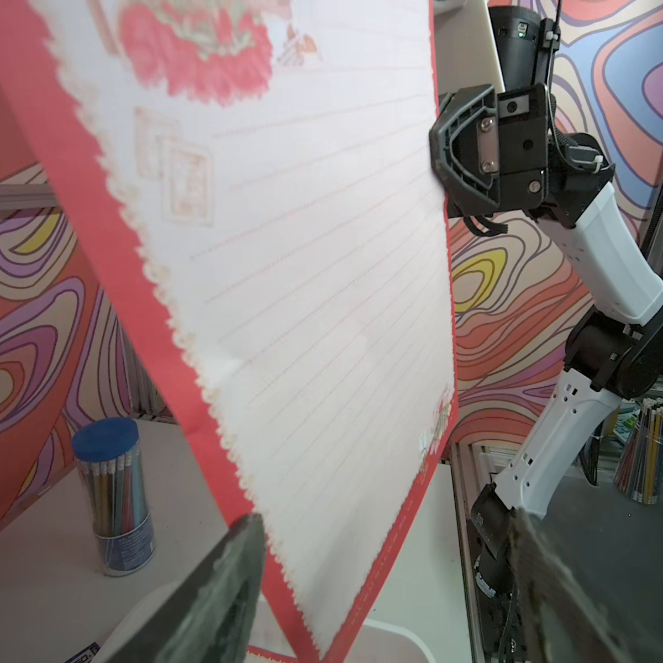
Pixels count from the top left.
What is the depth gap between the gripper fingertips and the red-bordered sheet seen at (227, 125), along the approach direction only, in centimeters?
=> 2.4 cm.
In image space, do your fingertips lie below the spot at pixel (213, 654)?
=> No.
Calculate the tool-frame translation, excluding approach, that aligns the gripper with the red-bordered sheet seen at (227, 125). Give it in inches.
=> Left: 1.3 in, up: 3.5 in.
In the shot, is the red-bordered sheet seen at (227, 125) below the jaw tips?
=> No.
